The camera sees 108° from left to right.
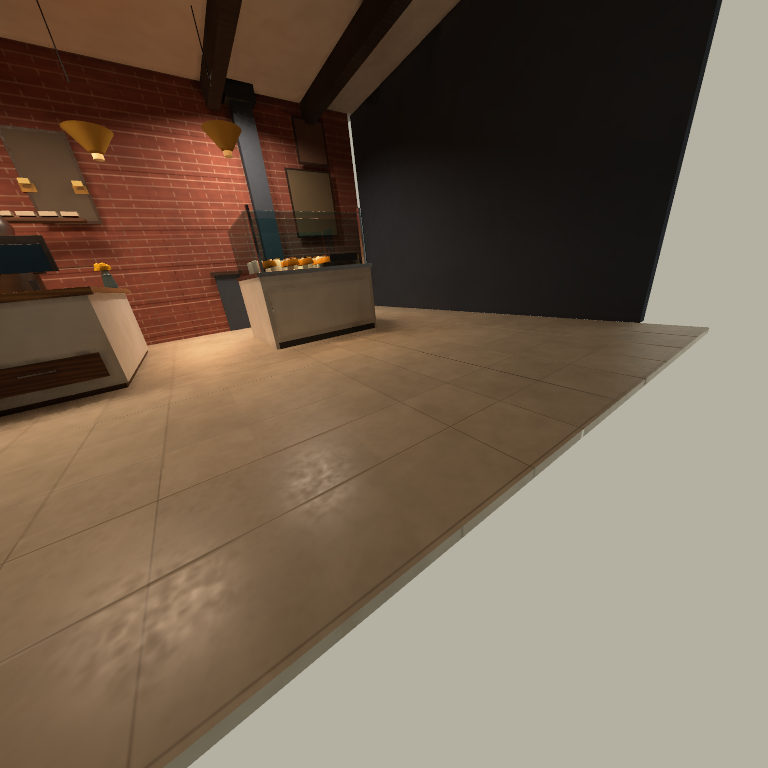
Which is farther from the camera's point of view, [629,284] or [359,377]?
[629,284]

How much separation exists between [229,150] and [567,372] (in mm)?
4531

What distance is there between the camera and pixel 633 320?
299.2cm

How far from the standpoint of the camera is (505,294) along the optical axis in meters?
4.089

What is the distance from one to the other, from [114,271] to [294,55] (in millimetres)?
4176

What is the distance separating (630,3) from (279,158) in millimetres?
4993

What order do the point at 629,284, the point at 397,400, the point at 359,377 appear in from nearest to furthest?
the point at 397,400
the point at 359,377
the point at 629,284

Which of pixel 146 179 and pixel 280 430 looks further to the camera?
pixel 146 179

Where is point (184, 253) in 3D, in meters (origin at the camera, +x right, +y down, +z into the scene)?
(-3.393, -2.219, 4.745)

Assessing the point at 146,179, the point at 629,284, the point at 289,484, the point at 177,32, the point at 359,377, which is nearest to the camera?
the point at 289,484

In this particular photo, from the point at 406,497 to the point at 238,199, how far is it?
6045 mm

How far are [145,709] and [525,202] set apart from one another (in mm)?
4749

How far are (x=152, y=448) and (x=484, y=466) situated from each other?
1729mm

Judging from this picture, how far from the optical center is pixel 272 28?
11.707 ft

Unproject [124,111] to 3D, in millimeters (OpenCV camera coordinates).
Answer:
(-3700, -3886, 3979)

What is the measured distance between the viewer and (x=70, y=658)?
661 mm

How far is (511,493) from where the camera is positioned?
1.033m

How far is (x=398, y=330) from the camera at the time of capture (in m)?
3.851

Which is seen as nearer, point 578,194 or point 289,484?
point 289,484

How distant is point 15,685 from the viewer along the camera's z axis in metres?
0.624

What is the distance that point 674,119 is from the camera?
2387 mm

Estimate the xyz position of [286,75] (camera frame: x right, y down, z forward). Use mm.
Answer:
(-1540, -4873, 4407)

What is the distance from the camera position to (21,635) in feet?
2.358
